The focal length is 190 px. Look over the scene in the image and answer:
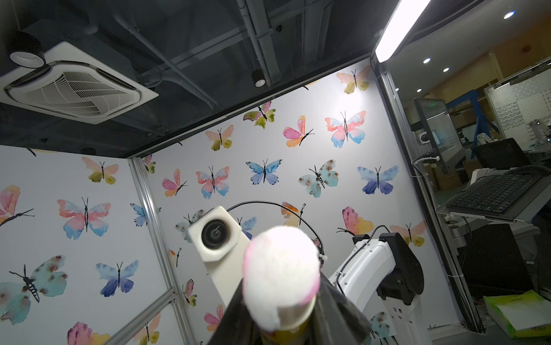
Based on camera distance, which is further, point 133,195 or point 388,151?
point 133,195

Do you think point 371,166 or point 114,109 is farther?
point 114,109

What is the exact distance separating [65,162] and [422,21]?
3.528 ft

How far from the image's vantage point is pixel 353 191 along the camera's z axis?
73.4 cm

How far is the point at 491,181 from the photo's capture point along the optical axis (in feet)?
2.33

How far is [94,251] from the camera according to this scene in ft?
1.99

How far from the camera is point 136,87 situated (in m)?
2.04

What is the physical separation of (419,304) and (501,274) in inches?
24.67

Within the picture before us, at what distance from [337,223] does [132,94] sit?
246.3 centimetres

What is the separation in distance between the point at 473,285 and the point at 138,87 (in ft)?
9.44

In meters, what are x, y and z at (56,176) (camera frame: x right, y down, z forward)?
(-0.654, 0.002, 0.567)

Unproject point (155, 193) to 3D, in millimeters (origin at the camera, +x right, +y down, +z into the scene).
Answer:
(-529, 69, 829)

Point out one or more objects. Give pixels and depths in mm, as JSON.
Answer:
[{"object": "glue stick", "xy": [280, 268], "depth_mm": 63}]

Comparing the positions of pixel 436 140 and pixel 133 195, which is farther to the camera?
pixel 133 195

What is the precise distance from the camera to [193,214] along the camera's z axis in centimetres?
81.4

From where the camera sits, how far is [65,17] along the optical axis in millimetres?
1703

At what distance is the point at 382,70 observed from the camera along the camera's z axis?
0.69 m

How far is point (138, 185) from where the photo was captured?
0.81m
